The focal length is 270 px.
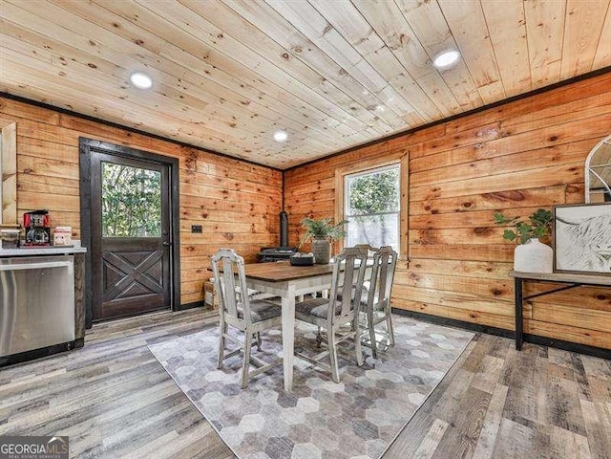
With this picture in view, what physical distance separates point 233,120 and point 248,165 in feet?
5.01

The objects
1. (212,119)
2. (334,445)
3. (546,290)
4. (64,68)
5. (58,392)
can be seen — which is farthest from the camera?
(212,119)

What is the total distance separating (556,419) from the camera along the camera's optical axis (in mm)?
1528

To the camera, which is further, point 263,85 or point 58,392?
point 263,85

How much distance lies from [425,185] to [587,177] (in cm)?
139

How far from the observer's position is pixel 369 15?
165cm

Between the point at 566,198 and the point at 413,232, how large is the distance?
1.43m

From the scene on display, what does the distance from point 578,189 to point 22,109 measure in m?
5.33

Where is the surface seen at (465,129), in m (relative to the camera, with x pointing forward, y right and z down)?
(2.99, 1.81, -1.13)

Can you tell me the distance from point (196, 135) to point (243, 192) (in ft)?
4.09

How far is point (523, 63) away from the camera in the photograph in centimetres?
213

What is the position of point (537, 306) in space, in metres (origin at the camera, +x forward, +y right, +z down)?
(2.57, 2.25, 0.75)

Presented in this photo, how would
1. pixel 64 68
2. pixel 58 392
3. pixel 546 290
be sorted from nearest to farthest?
pixel 58 392
pixel 64 68
pixel 546 290

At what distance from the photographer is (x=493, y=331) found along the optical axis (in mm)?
2814

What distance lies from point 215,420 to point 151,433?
0.33 metres

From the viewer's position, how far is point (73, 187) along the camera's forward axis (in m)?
2.95

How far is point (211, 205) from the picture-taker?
4105mm

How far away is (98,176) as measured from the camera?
316 centimetres

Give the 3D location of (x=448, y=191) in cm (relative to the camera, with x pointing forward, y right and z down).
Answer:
(311, 167, -44)

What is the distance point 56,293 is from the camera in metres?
2.39

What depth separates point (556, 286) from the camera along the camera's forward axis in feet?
8.18

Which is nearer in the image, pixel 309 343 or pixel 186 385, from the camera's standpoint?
pixel 186 385
